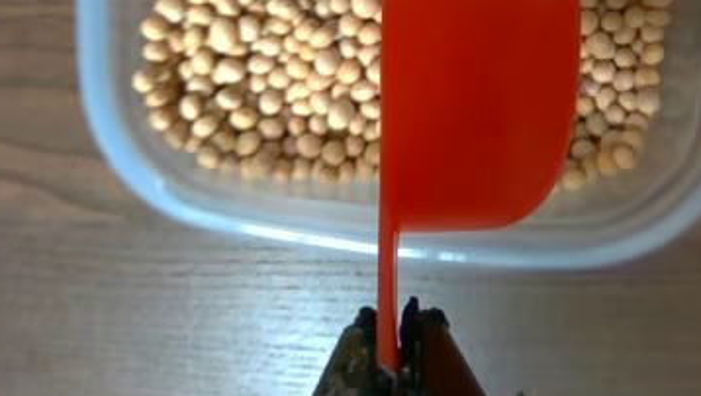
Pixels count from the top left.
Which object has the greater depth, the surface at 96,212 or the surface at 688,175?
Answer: The surface at 96,212.
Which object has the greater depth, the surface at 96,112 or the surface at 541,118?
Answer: The surface at 96,112.
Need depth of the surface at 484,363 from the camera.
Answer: 234 mm.
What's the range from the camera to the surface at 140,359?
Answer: 265 mm.
